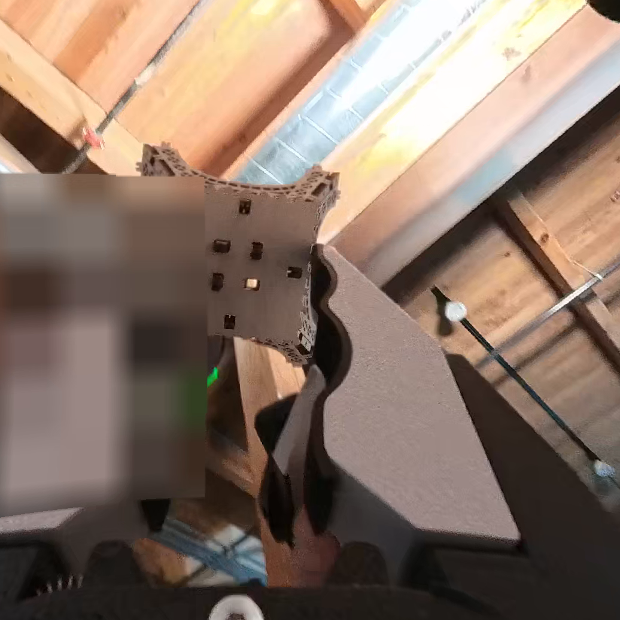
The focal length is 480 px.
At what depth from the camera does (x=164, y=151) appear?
153mm

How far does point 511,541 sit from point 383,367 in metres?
0.033

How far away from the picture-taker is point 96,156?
6.653 feet

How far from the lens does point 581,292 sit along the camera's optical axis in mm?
2948

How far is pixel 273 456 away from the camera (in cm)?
23.2

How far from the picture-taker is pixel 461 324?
349.2 centimetres

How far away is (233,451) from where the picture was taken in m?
3.365

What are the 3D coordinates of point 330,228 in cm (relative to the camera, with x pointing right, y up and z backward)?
(6.9, 37.1, -221.1)

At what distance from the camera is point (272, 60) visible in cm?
237.6

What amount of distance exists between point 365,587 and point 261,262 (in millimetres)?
106

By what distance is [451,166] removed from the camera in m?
1.998

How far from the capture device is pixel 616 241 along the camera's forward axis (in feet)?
11.119

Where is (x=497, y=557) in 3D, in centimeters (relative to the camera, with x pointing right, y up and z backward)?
(2.2, -3.1, -6.6)

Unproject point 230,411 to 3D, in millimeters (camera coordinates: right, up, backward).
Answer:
(-555, -670, -3170)
